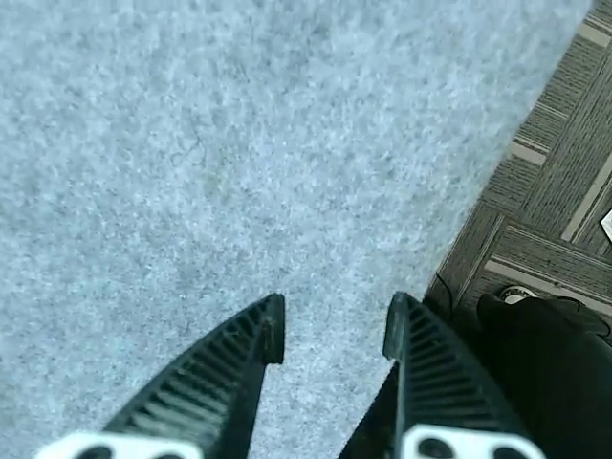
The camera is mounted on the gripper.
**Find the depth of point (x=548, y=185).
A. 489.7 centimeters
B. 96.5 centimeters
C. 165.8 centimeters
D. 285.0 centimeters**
B.

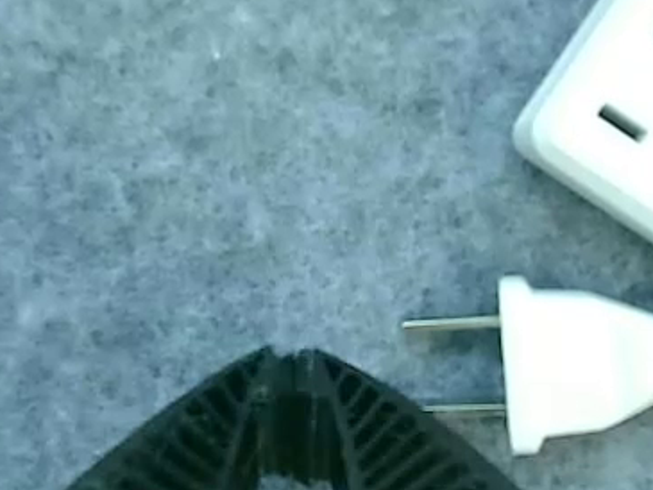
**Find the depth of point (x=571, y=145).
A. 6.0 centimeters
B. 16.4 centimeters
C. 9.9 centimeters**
C.

